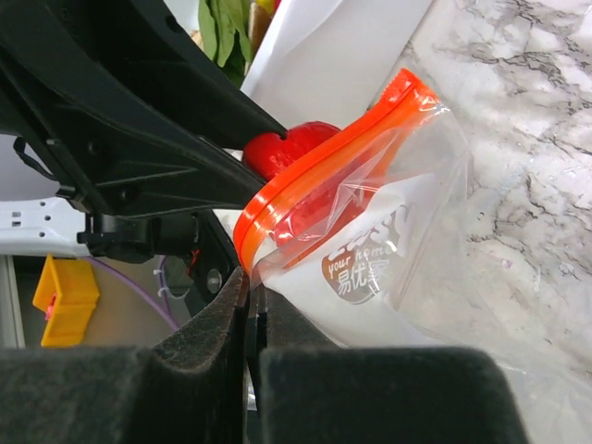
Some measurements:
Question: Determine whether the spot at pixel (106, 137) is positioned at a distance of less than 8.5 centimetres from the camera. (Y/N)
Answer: N

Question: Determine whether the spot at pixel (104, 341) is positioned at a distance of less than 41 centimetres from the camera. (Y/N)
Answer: N

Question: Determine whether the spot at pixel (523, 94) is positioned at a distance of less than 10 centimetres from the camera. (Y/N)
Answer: N

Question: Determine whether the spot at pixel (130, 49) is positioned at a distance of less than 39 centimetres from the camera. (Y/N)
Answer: Y

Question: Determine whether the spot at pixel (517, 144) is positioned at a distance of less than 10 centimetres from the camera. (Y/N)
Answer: N

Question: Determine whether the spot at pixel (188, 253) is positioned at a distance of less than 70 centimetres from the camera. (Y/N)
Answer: Y

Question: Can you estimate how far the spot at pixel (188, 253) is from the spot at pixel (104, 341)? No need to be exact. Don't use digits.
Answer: thirty-five centimetres

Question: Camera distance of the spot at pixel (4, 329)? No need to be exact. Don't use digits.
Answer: two hundred fourteen centimetres

